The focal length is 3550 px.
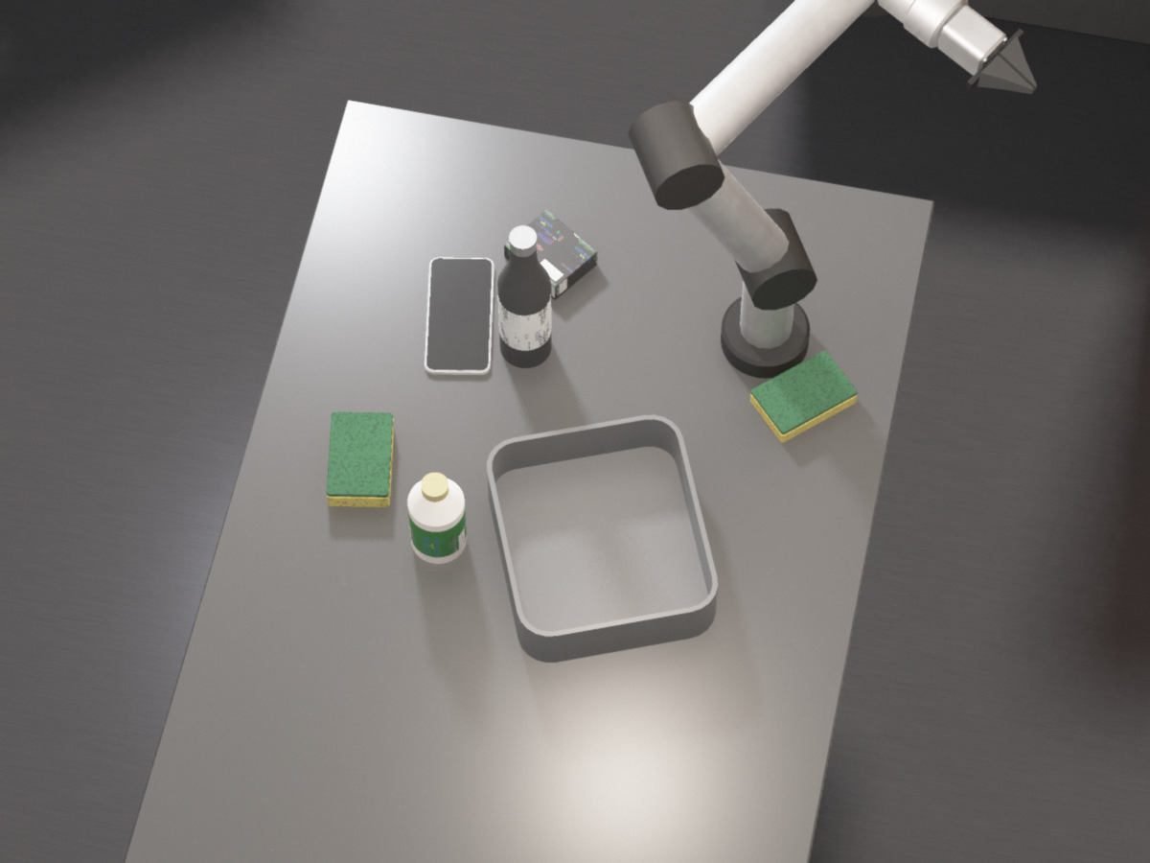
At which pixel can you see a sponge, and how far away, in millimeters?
(360, 459), 4000 millimeters

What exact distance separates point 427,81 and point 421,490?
4.980 ft

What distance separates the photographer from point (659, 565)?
12.998ft

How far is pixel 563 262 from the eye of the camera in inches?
162.68

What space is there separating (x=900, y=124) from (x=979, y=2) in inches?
9.26

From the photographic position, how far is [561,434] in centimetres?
397.6

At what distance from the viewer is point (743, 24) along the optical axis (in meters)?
5.340

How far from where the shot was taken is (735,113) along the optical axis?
146.67 inches

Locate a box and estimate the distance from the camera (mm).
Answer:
(560, 252), 4139 mm

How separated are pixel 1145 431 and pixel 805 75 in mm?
765

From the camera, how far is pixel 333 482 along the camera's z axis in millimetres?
3985

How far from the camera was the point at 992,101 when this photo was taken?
17.287 feet

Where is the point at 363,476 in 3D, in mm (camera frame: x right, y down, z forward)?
(-238, 50, 3989)

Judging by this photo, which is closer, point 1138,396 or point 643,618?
point 643,618

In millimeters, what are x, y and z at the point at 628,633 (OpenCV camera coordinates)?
(58, 220, 3878)

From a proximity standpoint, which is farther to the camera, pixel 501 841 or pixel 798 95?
pixel 798 95

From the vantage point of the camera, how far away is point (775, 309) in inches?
156.16

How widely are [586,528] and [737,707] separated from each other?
0.900 ft

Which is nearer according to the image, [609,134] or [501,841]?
[501,841]
